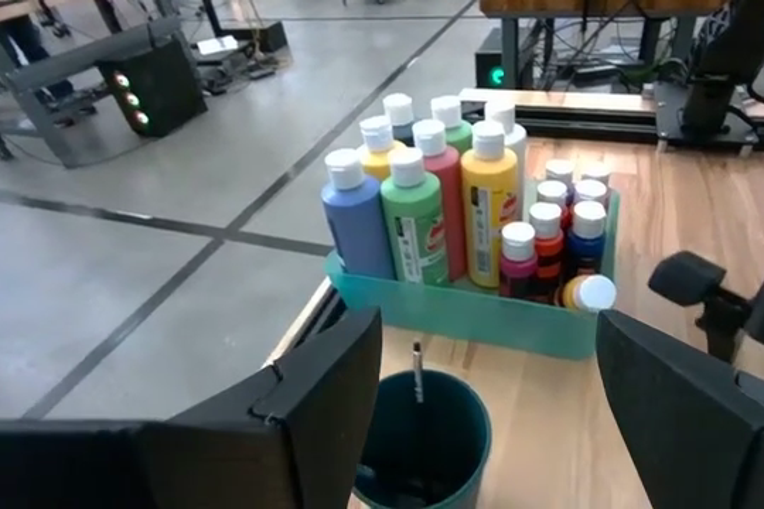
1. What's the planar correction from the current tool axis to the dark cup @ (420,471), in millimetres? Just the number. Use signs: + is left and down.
(31, 189)
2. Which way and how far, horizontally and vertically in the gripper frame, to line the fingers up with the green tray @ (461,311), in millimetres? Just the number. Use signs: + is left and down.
(1, 122)
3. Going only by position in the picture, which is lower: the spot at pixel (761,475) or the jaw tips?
the spot at pixel (761,475)
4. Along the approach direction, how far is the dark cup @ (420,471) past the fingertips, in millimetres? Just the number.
148
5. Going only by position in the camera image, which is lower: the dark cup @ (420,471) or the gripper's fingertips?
the dark cup @ (420,471)
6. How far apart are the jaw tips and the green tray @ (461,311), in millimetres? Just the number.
284
